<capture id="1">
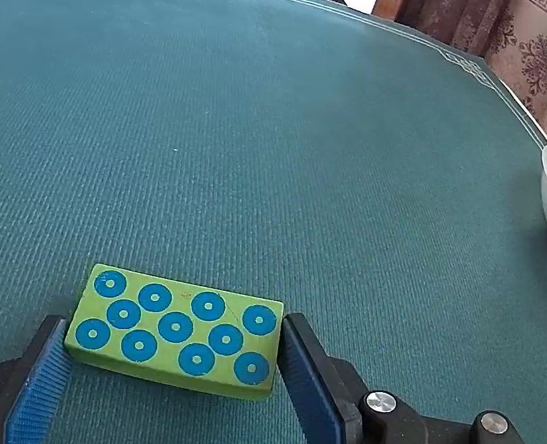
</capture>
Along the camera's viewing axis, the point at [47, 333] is 97 mm out.
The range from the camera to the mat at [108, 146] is 180 mm.
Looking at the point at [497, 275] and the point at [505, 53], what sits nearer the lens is the point at [497, 275].
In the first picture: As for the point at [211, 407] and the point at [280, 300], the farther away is the point at [280, 300].
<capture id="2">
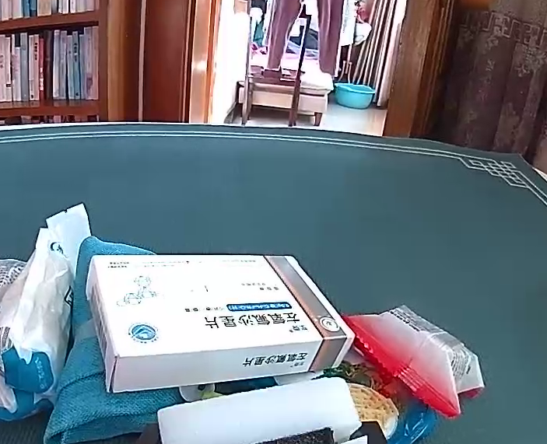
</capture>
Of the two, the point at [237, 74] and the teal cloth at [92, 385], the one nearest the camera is the teal cloth at [92, 385].
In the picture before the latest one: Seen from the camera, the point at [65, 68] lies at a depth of 213 mm.
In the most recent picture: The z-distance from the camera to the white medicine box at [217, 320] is 179 mm.
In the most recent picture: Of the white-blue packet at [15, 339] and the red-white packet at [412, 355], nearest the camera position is the white-blue packet.
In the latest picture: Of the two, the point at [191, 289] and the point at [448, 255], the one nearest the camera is the point at [191, 289].
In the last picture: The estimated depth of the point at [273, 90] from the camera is 3256 mm.
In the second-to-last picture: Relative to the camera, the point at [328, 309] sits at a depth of 162 mm.
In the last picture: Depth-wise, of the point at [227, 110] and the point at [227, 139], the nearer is the point at [227, 139].
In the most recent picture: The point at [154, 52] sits 1331 mm from the camera.
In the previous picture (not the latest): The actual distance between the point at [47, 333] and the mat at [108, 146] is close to 109 mm.
